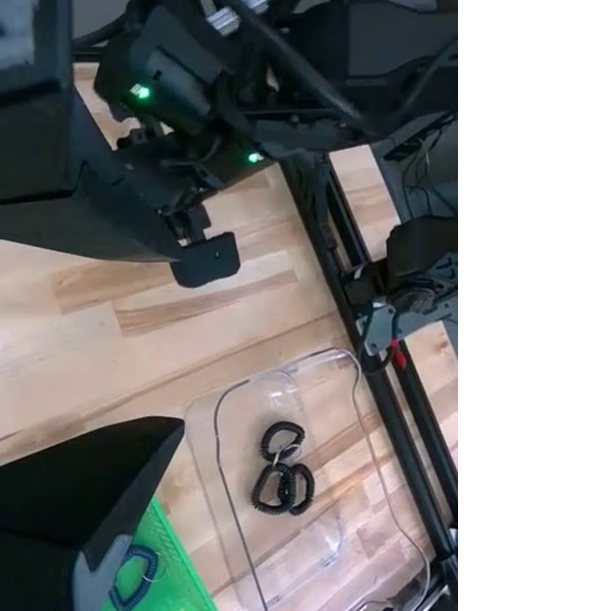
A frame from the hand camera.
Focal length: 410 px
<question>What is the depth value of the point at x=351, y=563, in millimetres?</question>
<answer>483 mm.</answer>
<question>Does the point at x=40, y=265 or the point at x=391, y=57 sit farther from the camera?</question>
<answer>The point at x=40, y=265.</answer>
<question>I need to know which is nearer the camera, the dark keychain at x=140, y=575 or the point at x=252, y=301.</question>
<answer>The dark keychain at x=140, y=575.</answer>
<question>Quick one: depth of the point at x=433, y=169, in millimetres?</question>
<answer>1656 mm.</answer>
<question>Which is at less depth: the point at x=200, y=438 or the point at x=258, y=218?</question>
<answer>The point at x=200, y=438.</answer>
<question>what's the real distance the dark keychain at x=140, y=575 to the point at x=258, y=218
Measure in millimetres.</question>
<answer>414 mm.</answer>
